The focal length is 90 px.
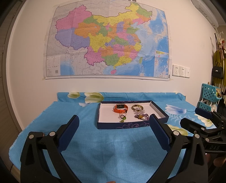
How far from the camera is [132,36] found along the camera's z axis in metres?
0.462

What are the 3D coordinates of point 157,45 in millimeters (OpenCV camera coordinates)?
(301, -313, 487)

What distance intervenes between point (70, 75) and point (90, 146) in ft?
1.475

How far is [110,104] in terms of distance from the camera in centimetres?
45.8

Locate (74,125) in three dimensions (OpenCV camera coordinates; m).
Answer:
(-0.047, 0.043, 0.092)

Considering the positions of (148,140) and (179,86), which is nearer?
(148,140)

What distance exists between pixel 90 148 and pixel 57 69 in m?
0.526

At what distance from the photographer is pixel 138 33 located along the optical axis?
1.501ft

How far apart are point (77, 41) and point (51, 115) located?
45.2 centimetres

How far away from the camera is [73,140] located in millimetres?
215

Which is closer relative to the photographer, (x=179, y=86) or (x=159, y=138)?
(x=159, y=138)

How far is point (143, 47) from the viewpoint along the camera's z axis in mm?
486

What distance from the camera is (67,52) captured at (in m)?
0.463

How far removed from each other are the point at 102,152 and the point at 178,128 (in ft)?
0.994

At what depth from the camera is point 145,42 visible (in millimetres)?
475

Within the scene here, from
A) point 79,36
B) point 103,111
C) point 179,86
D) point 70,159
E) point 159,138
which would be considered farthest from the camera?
point 179,86

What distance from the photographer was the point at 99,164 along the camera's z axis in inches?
5.99
